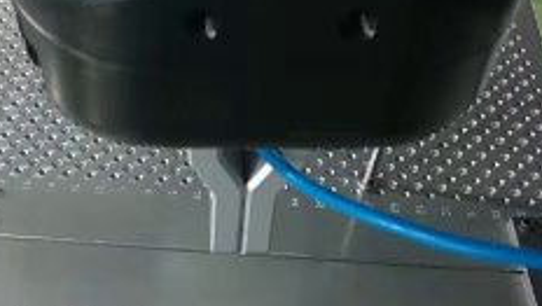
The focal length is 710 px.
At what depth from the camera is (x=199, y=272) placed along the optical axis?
20.46 inches

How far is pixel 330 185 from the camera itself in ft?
1.955

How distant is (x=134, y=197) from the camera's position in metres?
0.562

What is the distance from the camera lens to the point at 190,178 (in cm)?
58.4

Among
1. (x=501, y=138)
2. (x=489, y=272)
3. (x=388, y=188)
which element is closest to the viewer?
(x=489, y=272)

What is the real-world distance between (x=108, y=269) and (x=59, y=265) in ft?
0.121

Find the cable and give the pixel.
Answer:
(433, 237)

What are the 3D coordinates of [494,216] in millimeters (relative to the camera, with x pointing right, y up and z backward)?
(177, -51, -590)

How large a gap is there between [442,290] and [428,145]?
6.01 inches

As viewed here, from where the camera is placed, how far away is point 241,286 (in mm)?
515

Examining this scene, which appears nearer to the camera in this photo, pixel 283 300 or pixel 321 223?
pixel 283 300

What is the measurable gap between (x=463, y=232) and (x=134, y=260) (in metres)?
0.258

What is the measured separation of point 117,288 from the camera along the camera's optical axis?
1.641 feet

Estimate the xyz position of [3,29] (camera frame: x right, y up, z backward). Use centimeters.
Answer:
(-26.7, 12.5, -69.6)

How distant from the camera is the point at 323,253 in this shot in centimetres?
54.5

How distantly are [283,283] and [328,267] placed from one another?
0.124 feet

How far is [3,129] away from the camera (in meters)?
0.599

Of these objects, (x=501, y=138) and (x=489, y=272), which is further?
(x=501, y=138)
